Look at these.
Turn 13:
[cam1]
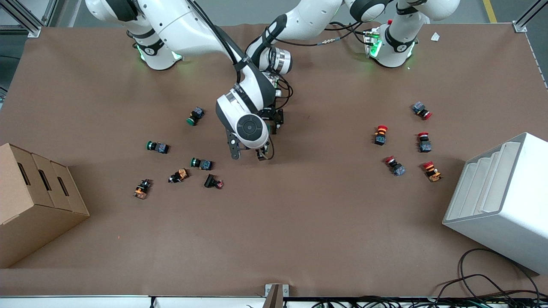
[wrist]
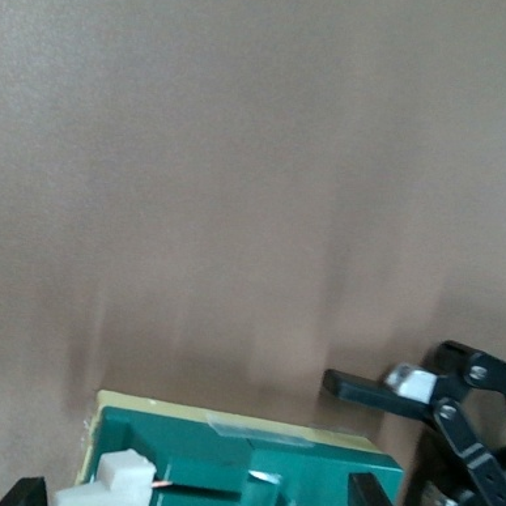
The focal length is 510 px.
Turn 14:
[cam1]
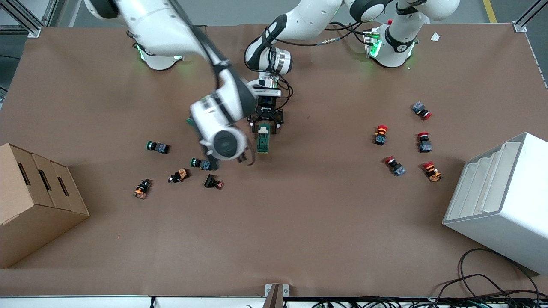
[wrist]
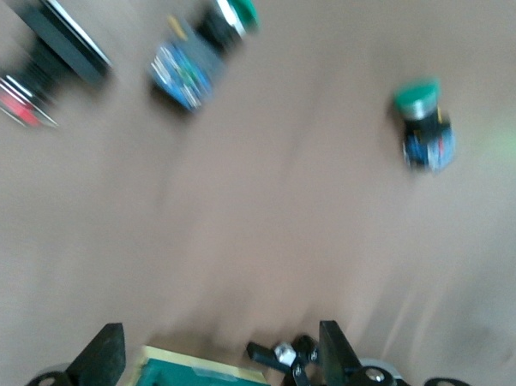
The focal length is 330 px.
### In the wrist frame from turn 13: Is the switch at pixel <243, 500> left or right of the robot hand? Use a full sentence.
To bring the tool in line with the switch at pixel <243, 500>, nudge it right.

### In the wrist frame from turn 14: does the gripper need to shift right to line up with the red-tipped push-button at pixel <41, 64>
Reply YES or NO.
NO

